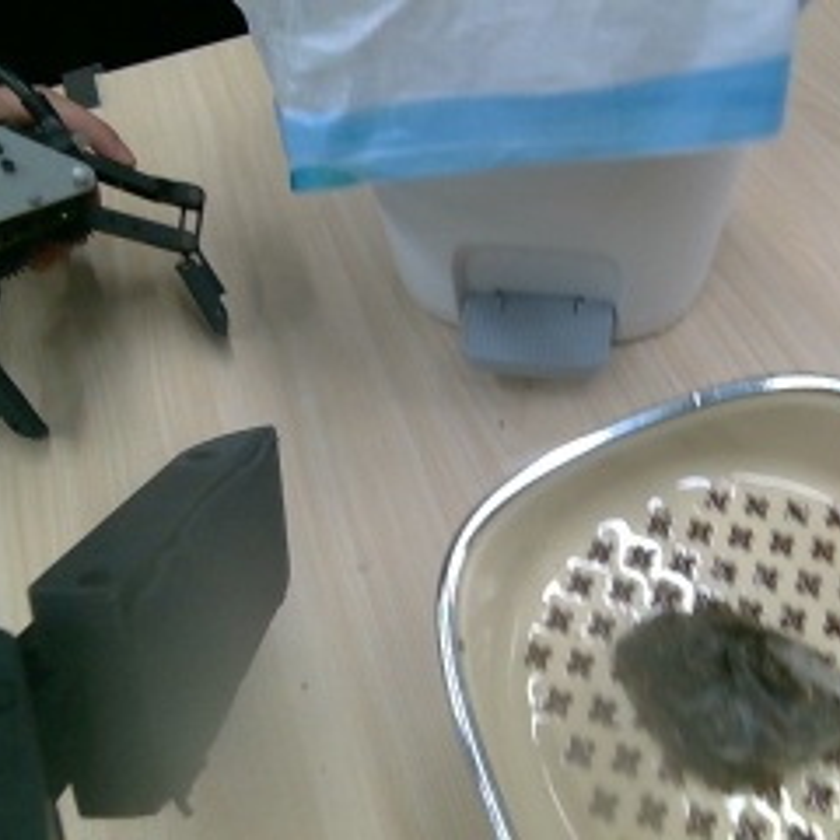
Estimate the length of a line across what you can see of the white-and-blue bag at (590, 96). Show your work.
Real size ≈ 13.9 cm
Endpoints: (278, 96), (785, 96)
Size in the image = 785 - 278 = 507 px
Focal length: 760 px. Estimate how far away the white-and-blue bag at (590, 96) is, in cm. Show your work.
Distance = focal length × real size / size in the image = 760 × 13.9 / 507 = 20.8 cm
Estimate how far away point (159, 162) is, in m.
0.461
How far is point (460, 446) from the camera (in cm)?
34.8
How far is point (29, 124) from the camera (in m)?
0.328
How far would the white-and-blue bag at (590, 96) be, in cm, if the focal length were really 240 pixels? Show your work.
Distance = focal length × real size / size in the image = 240 × 13.9 / 507 = 6.6 cm
